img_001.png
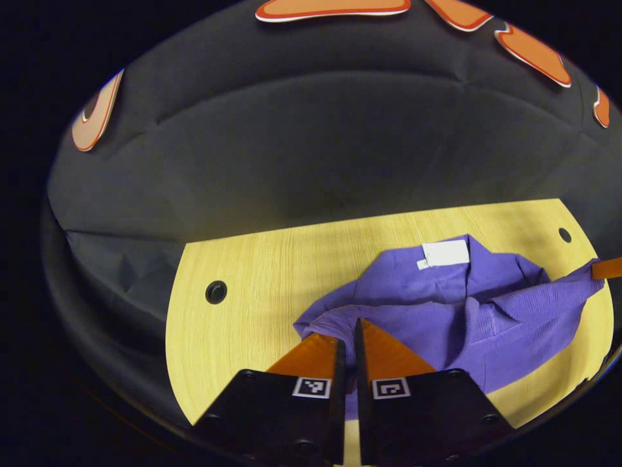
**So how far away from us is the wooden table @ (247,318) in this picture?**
33.6 centimetres

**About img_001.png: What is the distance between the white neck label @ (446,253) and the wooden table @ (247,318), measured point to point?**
37.4 centimetres

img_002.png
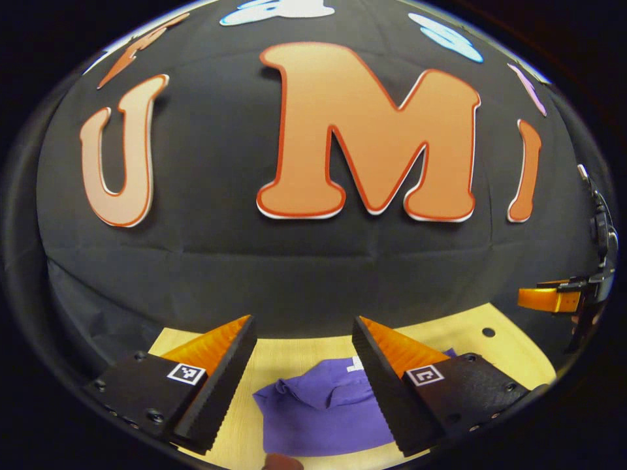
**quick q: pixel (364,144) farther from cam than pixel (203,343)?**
Yes

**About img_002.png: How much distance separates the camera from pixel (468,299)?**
45.9 centimetres

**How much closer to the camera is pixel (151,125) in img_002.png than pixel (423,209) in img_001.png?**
18.1 centimetres

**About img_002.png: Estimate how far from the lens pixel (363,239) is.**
30.6 centimetres

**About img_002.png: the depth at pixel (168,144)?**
20.3 centimetres

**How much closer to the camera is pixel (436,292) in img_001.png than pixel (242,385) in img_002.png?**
5.6 centimetres

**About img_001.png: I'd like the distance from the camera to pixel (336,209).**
36.2 centimetres

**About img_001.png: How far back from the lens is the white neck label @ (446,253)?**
29.1 centimetres

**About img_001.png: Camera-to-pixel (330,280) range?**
34.0 centimetres

